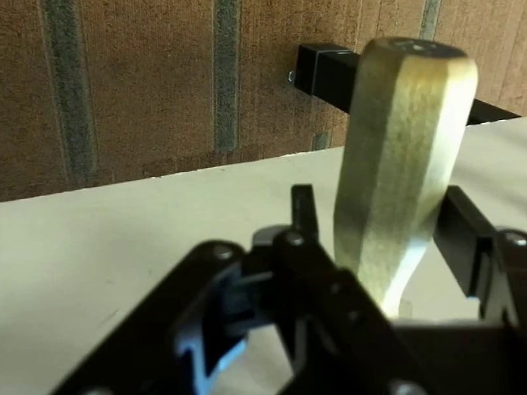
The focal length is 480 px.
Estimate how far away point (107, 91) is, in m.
0.92
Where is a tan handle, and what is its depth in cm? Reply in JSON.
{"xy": [416, 78], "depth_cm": 13.3}
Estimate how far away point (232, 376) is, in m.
0.24
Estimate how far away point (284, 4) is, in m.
1.05
